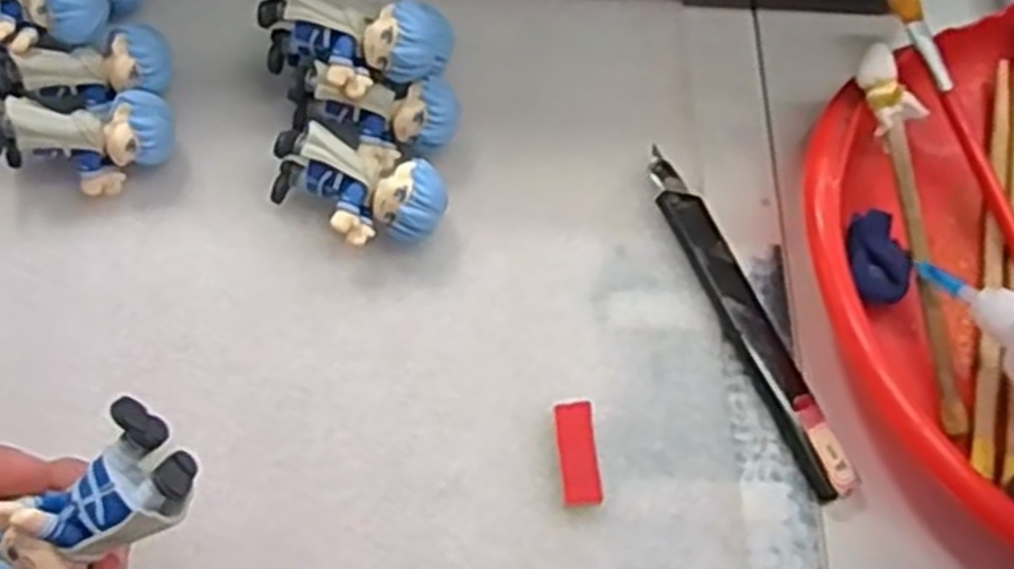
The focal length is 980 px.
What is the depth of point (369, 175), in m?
0.343
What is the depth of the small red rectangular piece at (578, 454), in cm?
33.5
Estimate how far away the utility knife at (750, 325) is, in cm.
35.5
